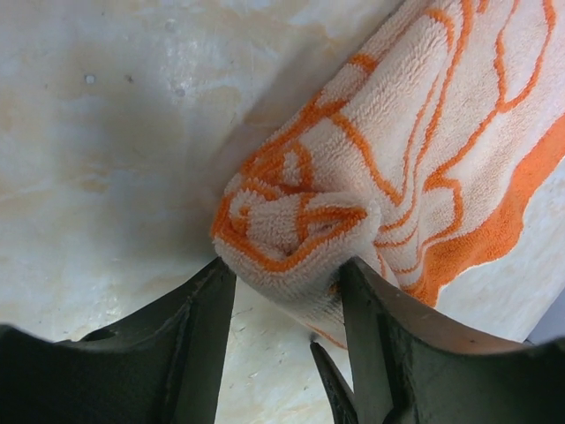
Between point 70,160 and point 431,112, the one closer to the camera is point 70,160.
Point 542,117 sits 20 cm from the camera.
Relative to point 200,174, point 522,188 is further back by 10 cm.
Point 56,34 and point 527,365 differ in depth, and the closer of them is point 527,365.
